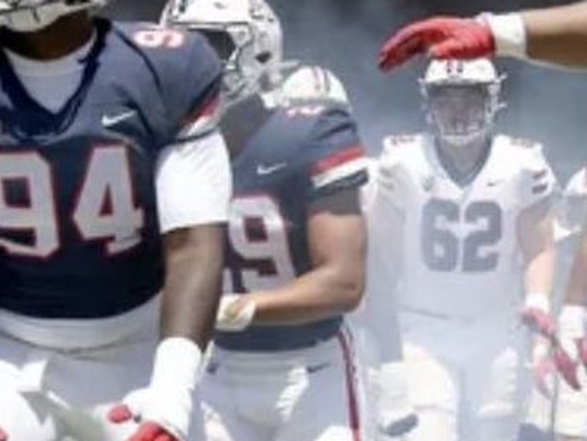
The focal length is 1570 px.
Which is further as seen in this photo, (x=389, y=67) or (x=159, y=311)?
(x=159, y=311)

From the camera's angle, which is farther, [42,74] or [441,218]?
[441,218]

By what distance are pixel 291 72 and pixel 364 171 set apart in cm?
60

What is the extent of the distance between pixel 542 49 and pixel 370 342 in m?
4.32

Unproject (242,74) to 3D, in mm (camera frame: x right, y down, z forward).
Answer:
(-161, -483, 5273)

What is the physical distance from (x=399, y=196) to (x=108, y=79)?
417 centimetres

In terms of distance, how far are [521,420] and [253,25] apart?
13.6 feet

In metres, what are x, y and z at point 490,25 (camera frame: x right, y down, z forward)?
(0.40, -0.40, 3.21)

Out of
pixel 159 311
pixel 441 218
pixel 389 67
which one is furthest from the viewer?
pixel 441 218

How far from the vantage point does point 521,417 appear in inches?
334

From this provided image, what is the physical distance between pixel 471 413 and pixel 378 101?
3597mm

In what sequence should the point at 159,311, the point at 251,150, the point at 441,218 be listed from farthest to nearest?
the point at 441,218 > the point at 251,150 > the point at 159,311

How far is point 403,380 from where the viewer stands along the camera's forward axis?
6916 millimetres

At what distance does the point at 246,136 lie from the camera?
526 cm

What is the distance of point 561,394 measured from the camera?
7.91 m

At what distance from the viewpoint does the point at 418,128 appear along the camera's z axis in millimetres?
10627

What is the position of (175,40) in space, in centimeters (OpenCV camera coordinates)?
(-28, -43, 388)

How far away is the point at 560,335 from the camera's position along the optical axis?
6467 mm

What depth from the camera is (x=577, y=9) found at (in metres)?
3.26

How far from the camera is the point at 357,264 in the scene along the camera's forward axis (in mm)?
5014

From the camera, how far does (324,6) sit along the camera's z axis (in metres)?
10.3

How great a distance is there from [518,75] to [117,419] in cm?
754
